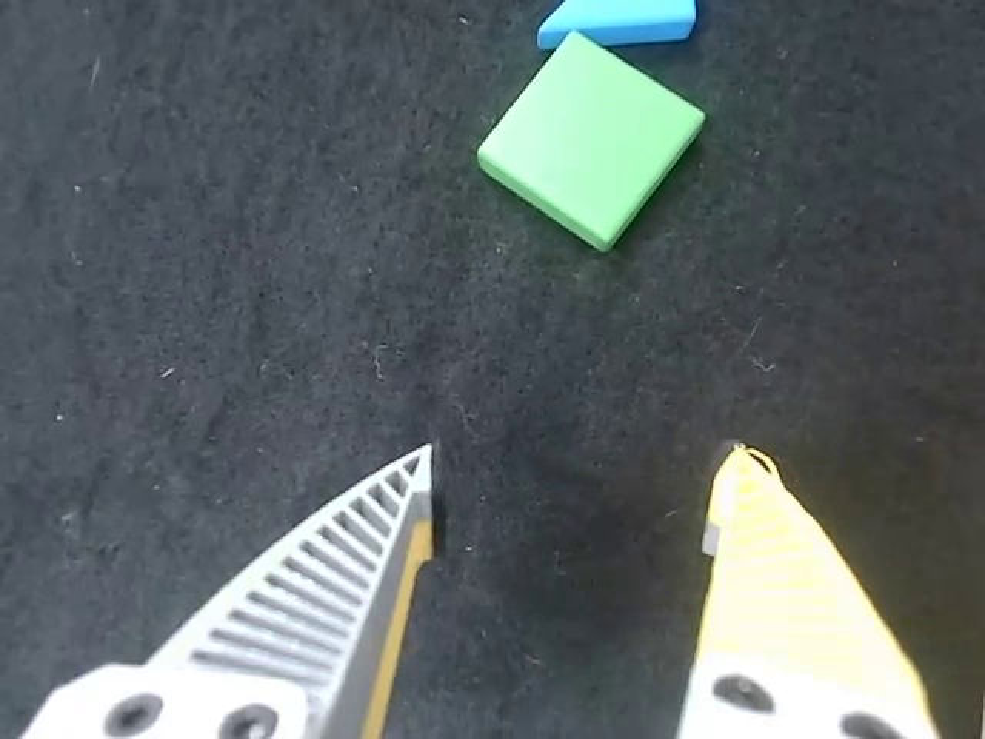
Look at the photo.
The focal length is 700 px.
Tell me if the green square would slide into a 3 inches opening without touching the sides. Return a boolean.
true

What's the range from the camera to the green square? Round it.
The depth is 6 inches.

